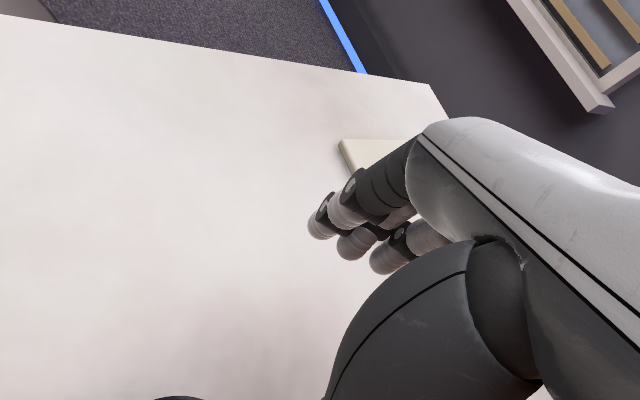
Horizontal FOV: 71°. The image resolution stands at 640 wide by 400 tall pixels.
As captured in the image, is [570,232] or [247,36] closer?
[570,232]

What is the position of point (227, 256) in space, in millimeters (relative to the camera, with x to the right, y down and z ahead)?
(-84, 51, 406)

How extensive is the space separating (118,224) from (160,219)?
0.114 ft

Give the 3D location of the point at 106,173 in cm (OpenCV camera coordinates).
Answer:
(-18.1, -2.2, 38.1)

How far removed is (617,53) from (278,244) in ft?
5.100

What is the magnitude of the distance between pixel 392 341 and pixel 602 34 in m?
1.792

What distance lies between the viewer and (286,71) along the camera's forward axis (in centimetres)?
60.4

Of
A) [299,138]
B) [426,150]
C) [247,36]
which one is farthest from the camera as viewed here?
[247,36]

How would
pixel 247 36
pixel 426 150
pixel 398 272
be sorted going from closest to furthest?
1. pixel 398 272
2. pixel 426 150
3. pixel 247 36

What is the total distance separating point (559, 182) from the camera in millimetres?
99

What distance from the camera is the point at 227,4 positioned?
6.450ft

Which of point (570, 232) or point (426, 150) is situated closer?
point (570, 232)

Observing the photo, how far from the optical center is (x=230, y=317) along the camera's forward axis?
0.377 meters

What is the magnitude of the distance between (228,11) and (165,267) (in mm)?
1821

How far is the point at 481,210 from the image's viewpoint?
112 mm

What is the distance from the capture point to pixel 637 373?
6.8 cm

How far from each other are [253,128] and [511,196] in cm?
43.1

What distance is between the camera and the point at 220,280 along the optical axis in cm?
39.0

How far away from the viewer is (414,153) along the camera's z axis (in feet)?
0.531

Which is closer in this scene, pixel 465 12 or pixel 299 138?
pixel 299 138

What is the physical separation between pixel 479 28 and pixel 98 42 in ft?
5.930

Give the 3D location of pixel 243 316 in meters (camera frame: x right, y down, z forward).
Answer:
(-0.066, 0.100, 0.385)

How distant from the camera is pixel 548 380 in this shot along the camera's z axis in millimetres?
86
